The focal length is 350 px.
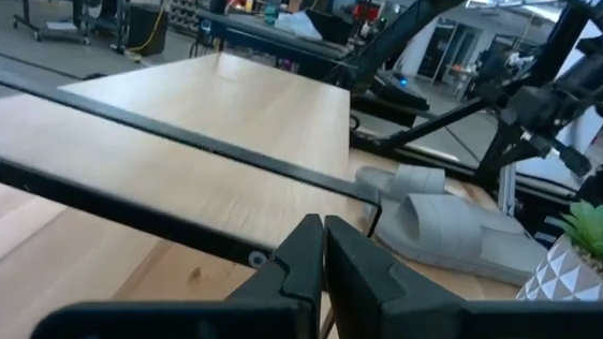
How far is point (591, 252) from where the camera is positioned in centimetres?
28.0

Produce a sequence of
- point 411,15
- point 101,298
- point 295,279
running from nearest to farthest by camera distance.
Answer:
point 295,279 → point 101,298 → point 411,15

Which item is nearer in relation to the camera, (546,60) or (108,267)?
(108,267)

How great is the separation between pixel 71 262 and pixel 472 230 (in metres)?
0.45

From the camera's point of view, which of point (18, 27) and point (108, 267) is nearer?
point (108, 267)

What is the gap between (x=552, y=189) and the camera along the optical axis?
2.589 feet

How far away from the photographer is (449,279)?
0.43 metres

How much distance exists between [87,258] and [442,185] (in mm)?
480

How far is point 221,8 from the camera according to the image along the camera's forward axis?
114.1 cm

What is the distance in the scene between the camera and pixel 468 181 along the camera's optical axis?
0.79 meters

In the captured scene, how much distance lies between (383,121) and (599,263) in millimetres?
833

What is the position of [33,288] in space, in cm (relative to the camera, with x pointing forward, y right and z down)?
(27.1, -21.6, 9.6)

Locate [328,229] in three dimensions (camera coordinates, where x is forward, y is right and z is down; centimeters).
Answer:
(9.3, 0.7, 1.6)

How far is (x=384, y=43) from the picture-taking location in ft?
2.07

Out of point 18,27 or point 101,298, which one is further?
point 18,27

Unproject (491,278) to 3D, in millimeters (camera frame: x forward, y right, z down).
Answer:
(449, 243, 139)

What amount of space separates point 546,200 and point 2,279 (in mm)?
907

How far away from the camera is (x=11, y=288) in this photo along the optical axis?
266mm

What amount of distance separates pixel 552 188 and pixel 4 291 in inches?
37.58

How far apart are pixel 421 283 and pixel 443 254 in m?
0.41

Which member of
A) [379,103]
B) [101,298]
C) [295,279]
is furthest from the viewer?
[379,103]

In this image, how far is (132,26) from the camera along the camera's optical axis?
3490 millimetres

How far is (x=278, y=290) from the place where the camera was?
61 mm
